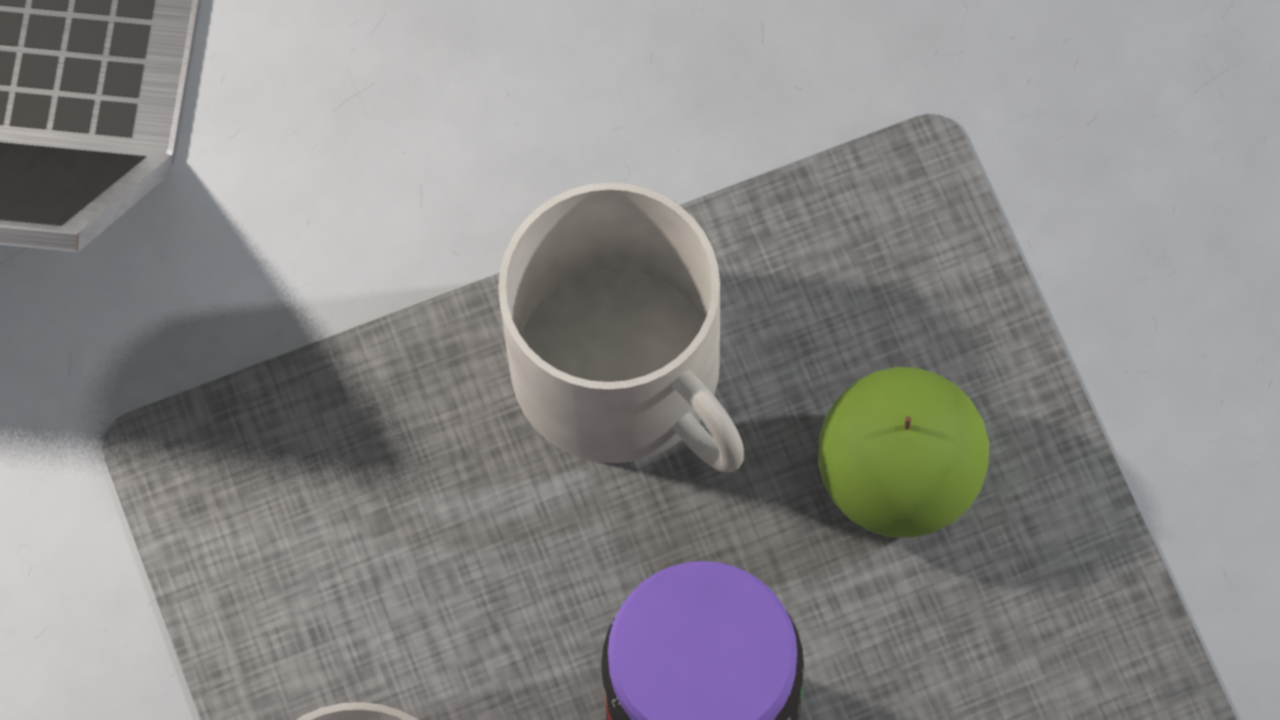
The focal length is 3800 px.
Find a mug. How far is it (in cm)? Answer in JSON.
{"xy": [615, 321], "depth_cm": 163.4}
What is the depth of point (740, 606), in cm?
145.6
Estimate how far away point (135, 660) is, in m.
1.59
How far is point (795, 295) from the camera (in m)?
1.64
